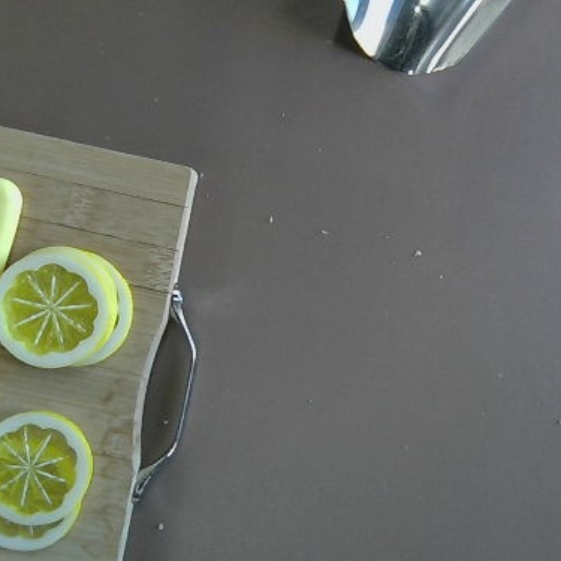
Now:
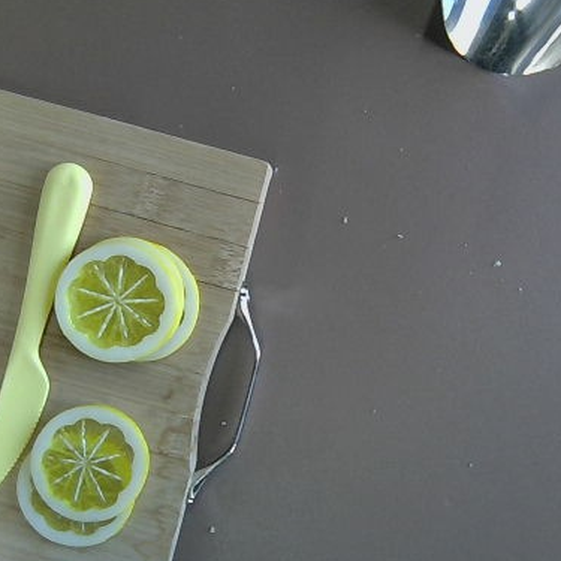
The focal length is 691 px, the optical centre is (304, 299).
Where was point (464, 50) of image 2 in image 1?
[371, 50]
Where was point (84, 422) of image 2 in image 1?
[26, 428]
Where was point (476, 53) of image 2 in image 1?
[383, 54]
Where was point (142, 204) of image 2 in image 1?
[72, 214]
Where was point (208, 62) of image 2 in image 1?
[130, 75]
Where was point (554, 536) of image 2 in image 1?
[489, 510]
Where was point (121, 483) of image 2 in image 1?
[66, 486]
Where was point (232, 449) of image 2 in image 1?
[174, 446]
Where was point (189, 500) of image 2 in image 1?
[135, 498]
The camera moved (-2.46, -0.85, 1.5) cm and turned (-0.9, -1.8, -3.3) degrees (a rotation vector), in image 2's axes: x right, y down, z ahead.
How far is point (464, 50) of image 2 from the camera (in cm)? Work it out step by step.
Match in image 1: (371, 50)
Lens distortion: small
With the camera's turn undone = (371, 50) rotated by (0.9, 1.8, 3.3) degrees = (408, 42)
Parallax in x = 408 − 464 = -56 px
Pixels from centre = 408 − 304 = 104 px
Depth = (focal length × move right − pixels from centre × move ahead) / parallax = (691 × (-2.46) − 104 × 1.5) / (-56) = (-1699.86 − 156) / (-56) = -1855.86 / (-56) = 33.1 cm
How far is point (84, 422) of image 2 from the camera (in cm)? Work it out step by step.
Match in image 1: (26, 428)
Lens distortion: small
With the camera's turn undone = (26, 428) rotated by (0.9, 1.8, 3.3) degrees = (45, 400)
Parallax in x = 45 − 84 = -39 px
Pixels from centre = 45 − 304 = -259 px
Depth = (focal length × move right − pixels from centre × move ahead) / parallax = (691 × (-2.46) − (-259) × 1.5) / (-39) = (-1699.86 − (-388.5)) / (-39) = -1311.36 / (-39) = 33.6 cm
